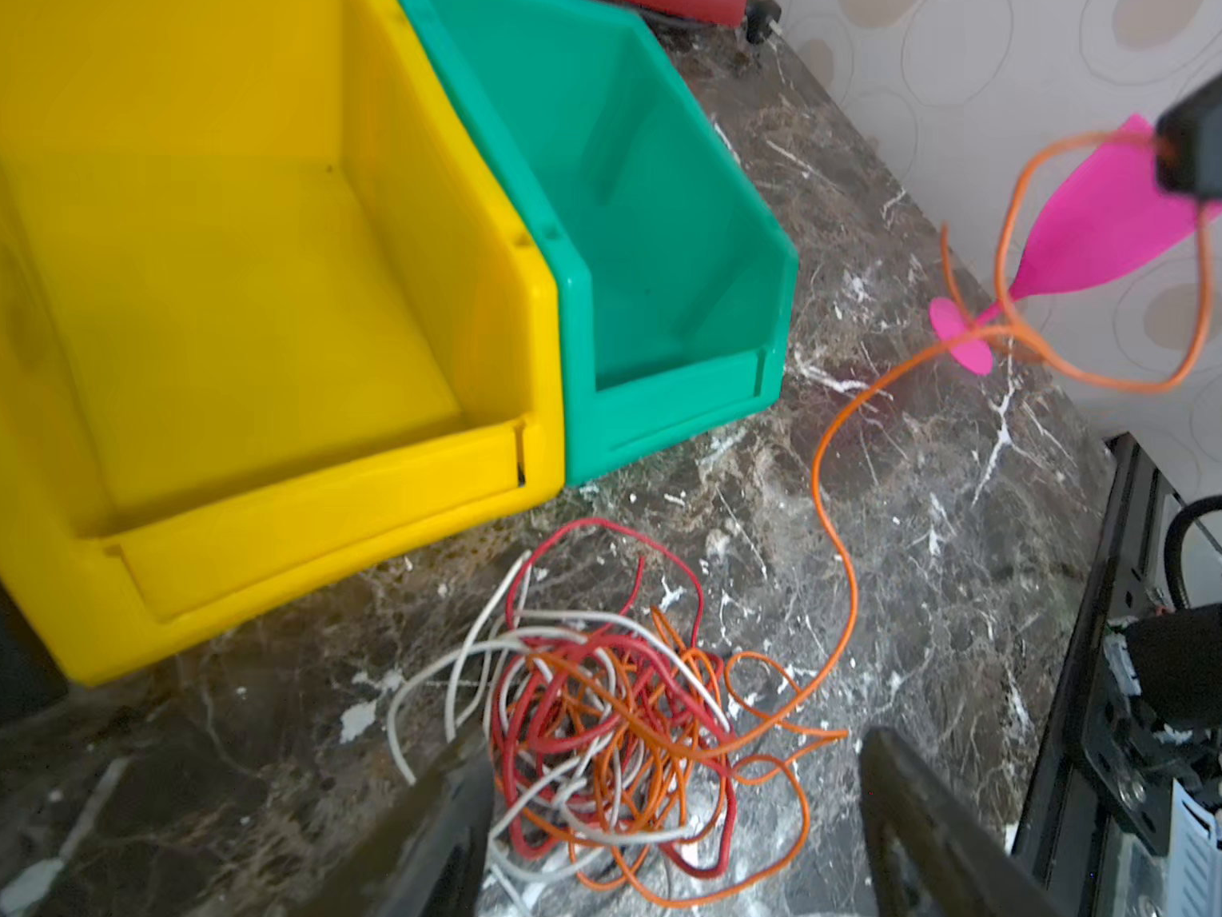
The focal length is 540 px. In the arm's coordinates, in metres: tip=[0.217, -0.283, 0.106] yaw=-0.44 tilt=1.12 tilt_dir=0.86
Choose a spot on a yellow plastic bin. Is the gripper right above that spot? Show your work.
Yellow plastic bin: at (237, 344)
Going straight down, the gripper lands at: (536, 789)
Gap right in the image ≈ -0.118 m
Gap up in the image ≈ 0.116 m
Image right, in the arm's axes = (cos(yaw), sin(yaw)) = (cos(-0.44), sin(-0.44)) = (0.905, -0.426)
Image up, in the arm's axes = (-sin(yaw), cos(yaw)) = (0.426, 0.905)
Move = gap right × image right + gap up × image up = -0.118 × (0.905, -0.426) + 0.116 × (0.426, 0.905) = (-0.057, 0.155) m
Target = tip + move = (0.217, -0.283) + (-0.057, 0.155) = (0.160, -0.128) m
Length of the move = √((-0.057)² + 0.155²) = 0.165 m
Lined up (within 0.02 m)? 0.165 ≥ 0.02, so no
